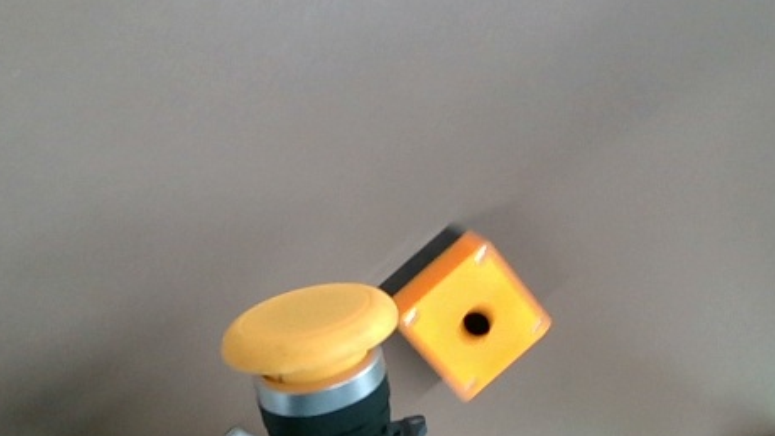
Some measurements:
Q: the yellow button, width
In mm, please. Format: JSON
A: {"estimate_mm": 37}
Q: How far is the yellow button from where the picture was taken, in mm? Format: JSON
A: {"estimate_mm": 139}
